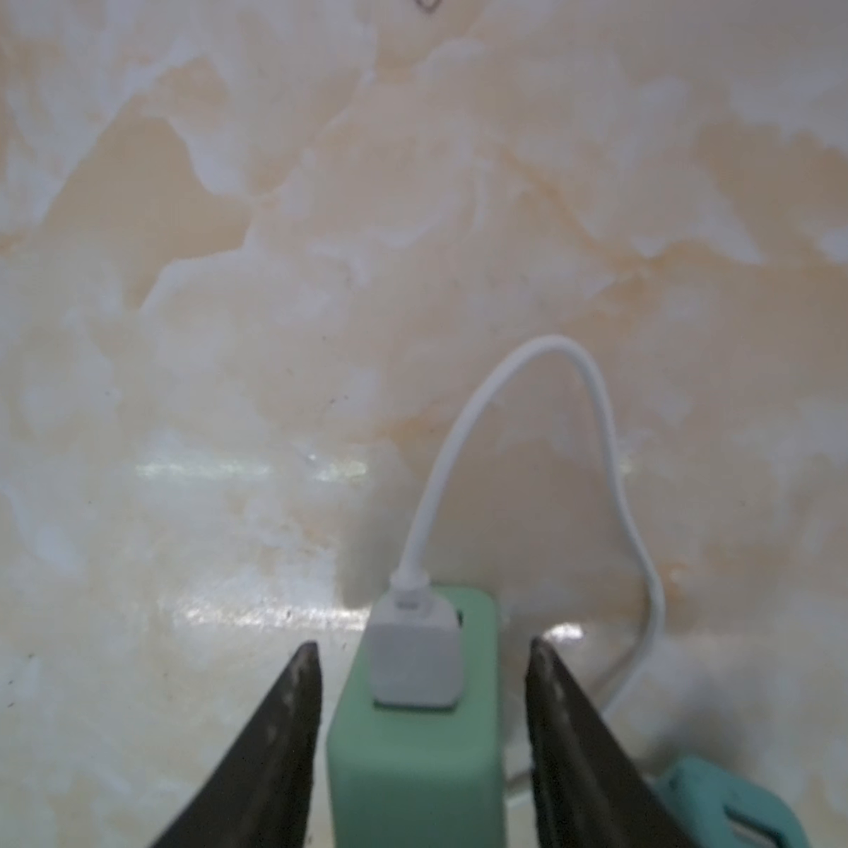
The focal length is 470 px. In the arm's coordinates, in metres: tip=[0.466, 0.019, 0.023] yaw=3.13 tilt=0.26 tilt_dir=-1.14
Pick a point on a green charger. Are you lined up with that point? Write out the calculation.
Green charger: pixel (413, 764)
Spot straight below the gripper: (426, 677)
Error right in the picture ≈ 0.002 m
Error up in the picture ≈ 0.011 m (as if seen from straight overhead; perspective puts the point's pixel below the landing spot)
Picture right, in the arm's axes = (cos(yaw), sin(yaw)) = (cos(3.13), sin(3.13)) = (-1.000, 0.012)
Picture up, in the arm's axes = (-sin(yaw), cos(yaw)) = (-0.012, -1.000)
Move = error right * picture right + error up * picture up = 0.002 * (-1.000, 0.012) + 0.011 * (-0.012, -1.000) = (-0.002, -0.011) m
Target = tip + move = (0.466, 0.019) + (-0.002, -0.011) = (0.464, 0.008) m
Distance to move = sqrt((-0.002)^2 + (-0.011)^2) = 0.011 m
Lined up (within 0.02 m)? 0.011 < 0.02, so yes
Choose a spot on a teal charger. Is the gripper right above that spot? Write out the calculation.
Teal charger: pixel (730, 810)
Spot straight below the gripper: (426, 677)
Error right in the picture ≈ 0.058 m
Error up in the picture ≈ -0.017 m
Picture right, in the arm's axes = (cos(yaw), sin(yaw)) = (cos(3.13), sin(3.13)) = (-1.000, 0.012)
Picture up, in the arm's axes = (-sin(yaw), cos(yaw)) = (-0.012, -1.000)
Move = error right * picture right + error up * picture up = 0.058 * (-1.000, 0.012) + (-0.017) * (-0.012, -1.000) = (-0.058, 0.018) m
Target = tip + move = (0.466, 0.019) + (-0.058, 0.018) = (0.408, 0.037) m
Distance to move = sqrt((-0.058)^2 + 0.018^2) = 0.061 m
Lined up (within 0.02 m)? 0.061 >= 0.02, so no
